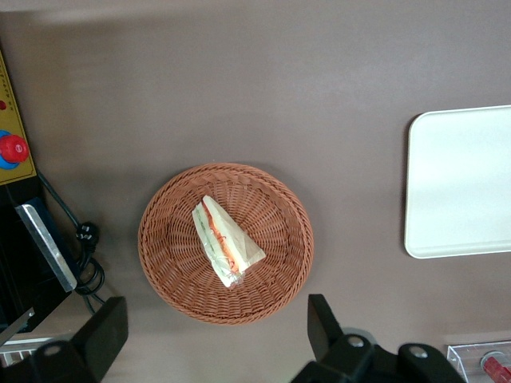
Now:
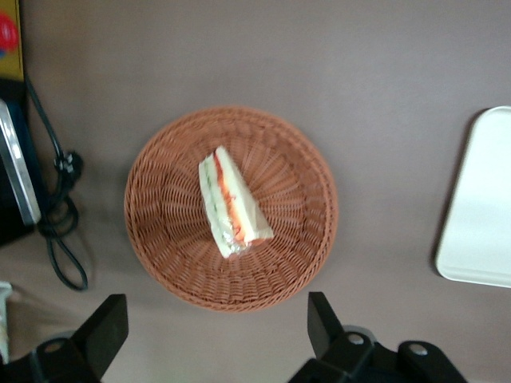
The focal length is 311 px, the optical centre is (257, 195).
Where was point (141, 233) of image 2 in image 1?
[158, 276]
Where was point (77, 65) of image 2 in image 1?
[76, 152]
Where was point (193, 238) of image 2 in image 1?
[201, 270]
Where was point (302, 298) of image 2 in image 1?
[302, 298]
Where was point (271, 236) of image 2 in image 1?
[264, 256]
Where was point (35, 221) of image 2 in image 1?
[73, 286]
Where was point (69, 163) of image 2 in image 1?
[87, 231]
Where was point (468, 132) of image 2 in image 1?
[407, 136]
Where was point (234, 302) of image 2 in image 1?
[245, 314]
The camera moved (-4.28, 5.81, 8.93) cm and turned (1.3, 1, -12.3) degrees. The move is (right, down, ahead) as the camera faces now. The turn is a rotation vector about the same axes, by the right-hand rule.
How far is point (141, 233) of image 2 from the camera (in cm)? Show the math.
Same point in image 1: (158, 276)
Lens distortion: small
Corrected for the turn = (158, 276) rotated by (-1.3, -1, 12.3) degrees = (136, 260)
Shift in y = 260 − 233 = 27 px
Pixels from centre = 260 − 195 = 65 px
Depth = (focal length × move down − pixels from centre × move ahead) / shift = (311 × 5.81 − 65 × 8.93) / 27 = (1806.91 − 580.45) / 27 = 1226.46 / 27 = 45.4 cm
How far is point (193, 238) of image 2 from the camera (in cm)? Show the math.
Same point in image 1: (201, 270)
Lens distortion: small
Corrected for the turn = (201, 270) rotated by (-1.3, -1, 12.3) degrees = (179, 263)
Shift in y = 263 − 238 = 25 px
Pixels from centre = 263 − 195 = 68 px
Depth = (focal length × move down − pixels from centre × move ahead) / shift = (311 × 5.81 − 68 × 8.93) / 25 = (1806.91 − 607.24) / 25 = 1199.67 / 25 = 48.0 cm
